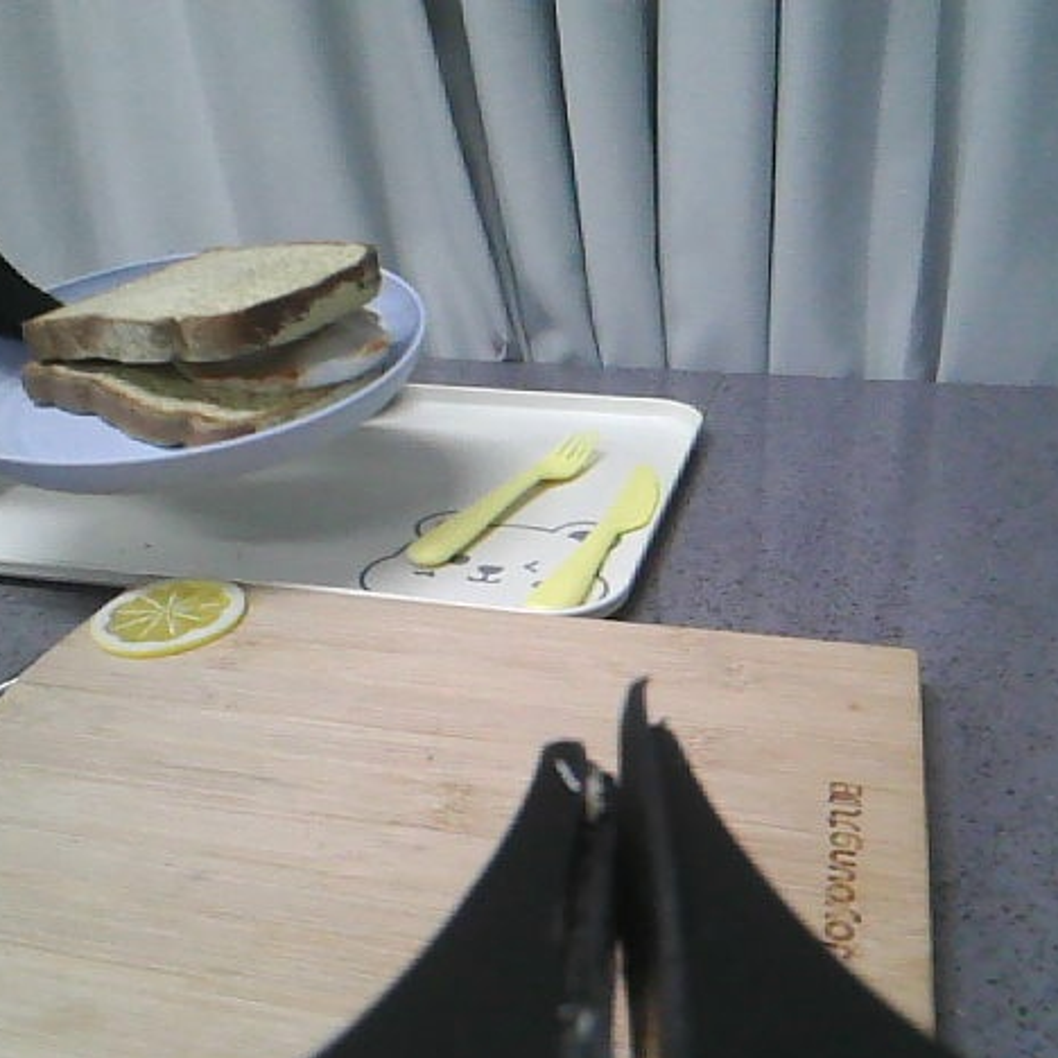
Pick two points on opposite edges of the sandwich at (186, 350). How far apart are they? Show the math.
Actual size ≈ 16.4 cm
Edge pixels: (23, 387), (372, 310)
Size in pixels = √((372 − 23)² + (387 − 310)²) = 357 px
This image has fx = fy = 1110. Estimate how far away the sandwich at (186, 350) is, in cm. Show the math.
Distance from the camera = focal length × actual size / size in pixels = 1110 × 16.4 / 357 = 51.0 cm
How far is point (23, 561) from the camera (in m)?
0.51
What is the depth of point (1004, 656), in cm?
44.4
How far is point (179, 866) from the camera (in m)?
0.33
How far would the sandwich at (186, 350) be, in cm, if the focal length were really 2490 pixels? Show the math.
Distance from the camera = focal length × actual size / size in pixels = 2490 × 16.4 / 357 = 114.4 cm
